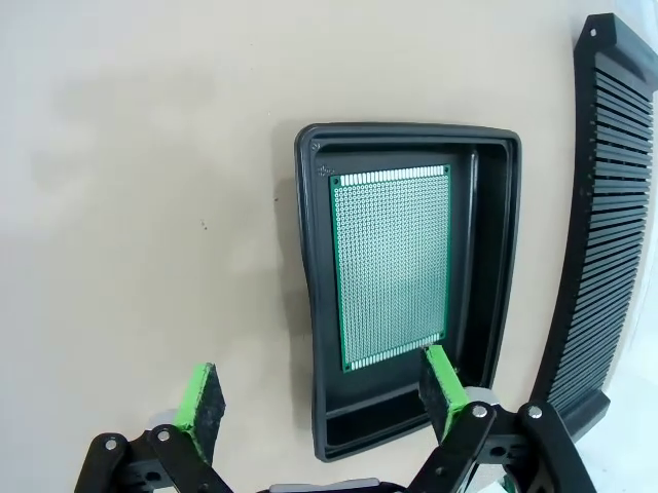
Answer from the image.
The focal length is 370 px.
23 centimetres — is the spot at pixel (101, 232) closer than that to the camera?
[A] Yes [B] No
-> [A] Yes
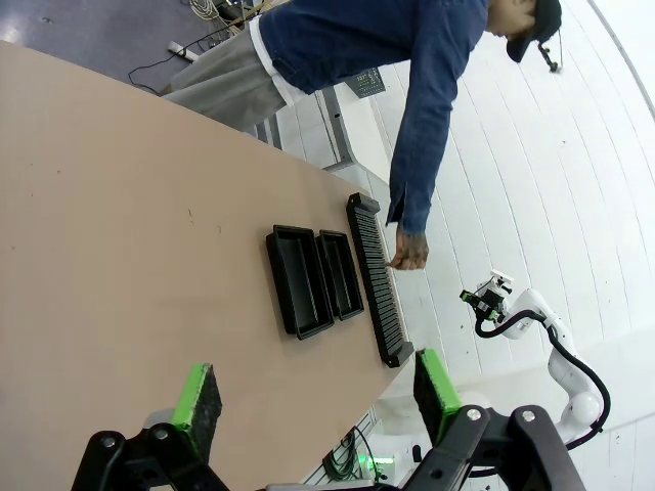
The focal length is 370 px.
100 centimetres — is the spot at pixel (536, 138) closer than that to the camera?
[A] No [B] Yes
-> [A] No
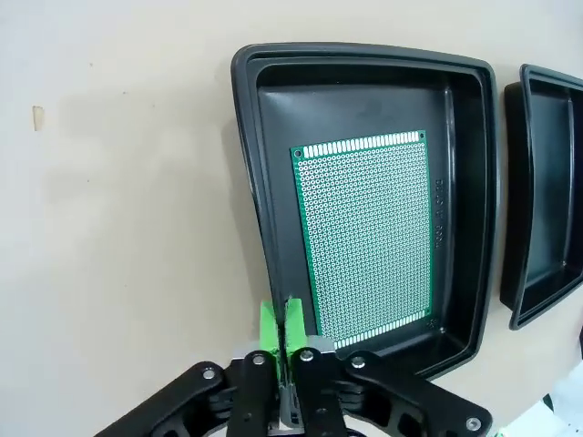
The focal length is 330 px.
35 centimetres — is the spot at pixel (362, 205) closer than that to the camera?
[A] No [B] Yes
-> [B] Yes
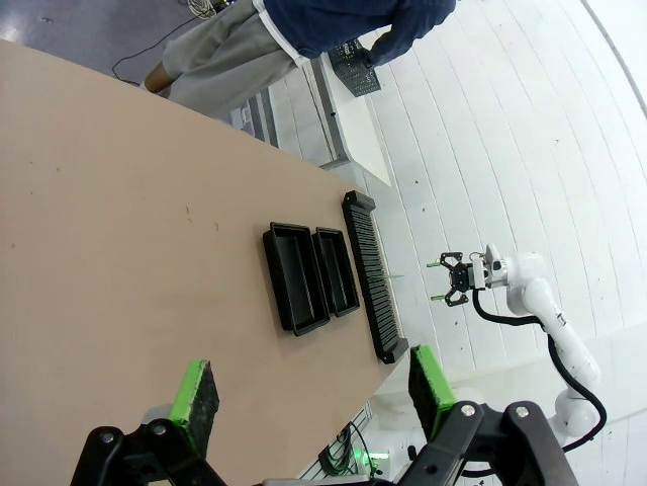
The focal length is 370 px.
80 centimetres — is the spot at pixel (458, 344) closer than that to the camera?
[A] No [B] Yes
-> [A] No
